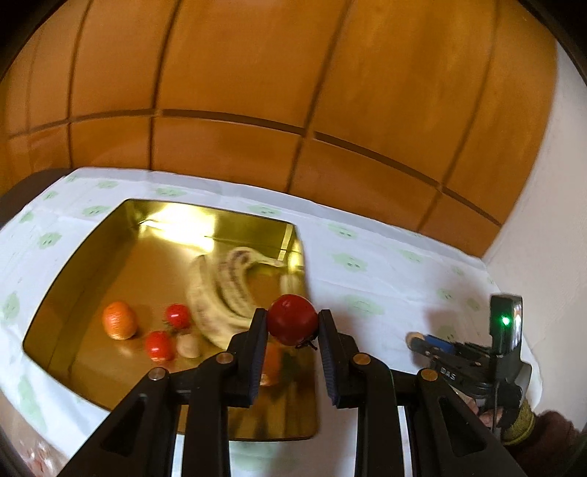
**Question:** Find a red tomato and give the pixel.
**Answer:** x=292, y=318

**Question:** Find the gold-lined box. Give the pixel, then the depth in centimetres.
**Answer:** x=110, y=257, 24.6 cm

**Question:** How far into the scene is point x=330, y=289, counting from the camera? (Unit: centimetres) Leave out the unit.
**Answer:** 32.6

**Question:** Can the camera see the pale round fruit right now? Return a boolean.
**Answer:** true

